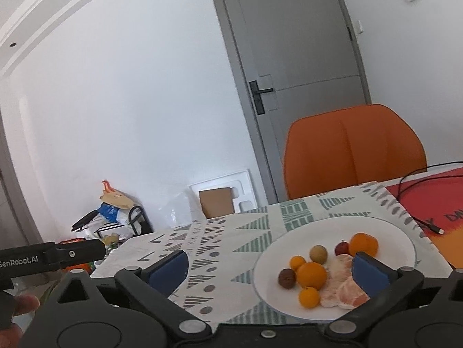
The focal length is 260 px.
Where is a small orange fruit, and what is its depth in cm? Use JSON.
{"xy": [309, 297], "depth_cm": 26.7}
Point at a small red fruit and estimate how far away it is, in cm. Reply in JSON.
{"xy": [342, 249], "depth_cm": 33.4}
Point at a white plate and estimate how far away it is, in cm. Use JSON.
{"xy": [397, 252], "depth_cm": 28.2}
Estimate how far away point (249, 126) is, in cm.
168.1
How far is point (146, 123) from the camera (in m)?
1.670
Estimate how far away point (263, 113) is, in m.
1.654
